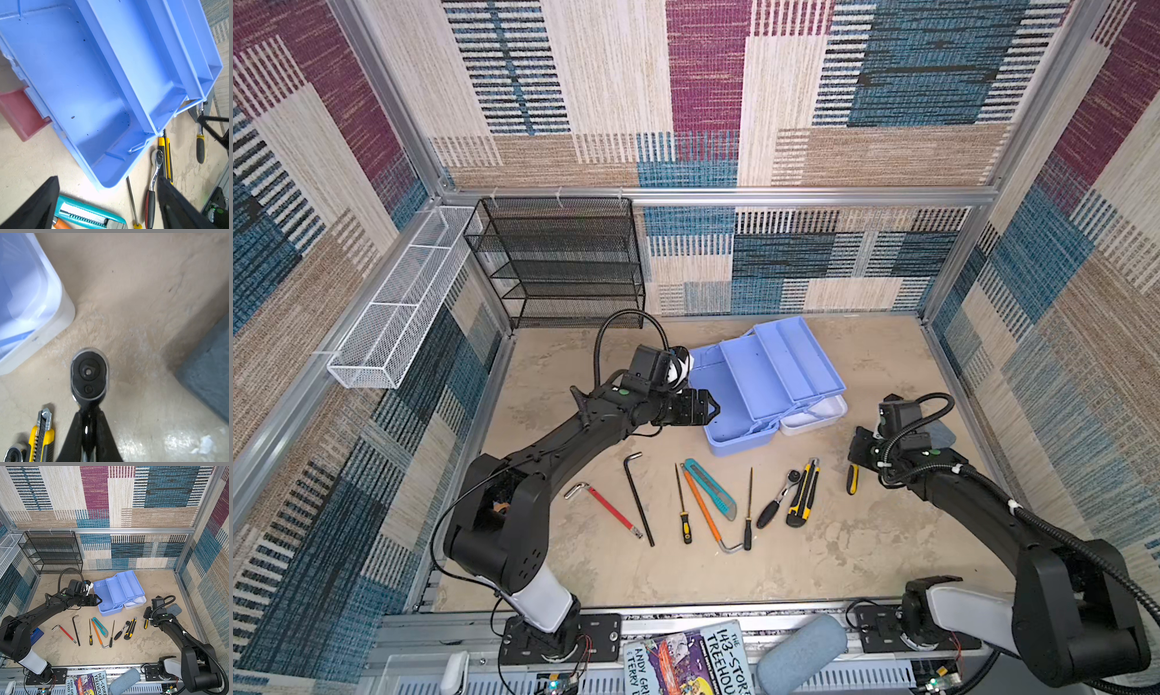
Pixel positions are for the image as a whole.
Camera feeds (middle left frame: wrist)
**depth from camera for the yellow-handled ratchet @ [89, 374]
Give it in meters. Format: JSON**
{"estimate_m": 0.084}

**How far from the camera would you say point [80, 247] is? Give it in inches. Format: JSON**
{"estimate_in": 6.6}

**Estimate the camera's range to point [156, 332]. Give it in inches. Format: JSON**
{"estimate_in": 6.0}

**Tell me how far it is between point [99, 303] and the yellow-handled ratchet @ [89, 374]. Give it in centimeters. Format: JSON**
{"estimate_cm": 10.1}

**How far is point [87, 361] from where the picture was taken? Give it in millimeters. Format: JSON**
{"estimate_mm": 84}

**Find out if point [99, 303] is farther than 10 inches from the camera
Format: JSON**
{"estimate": false}

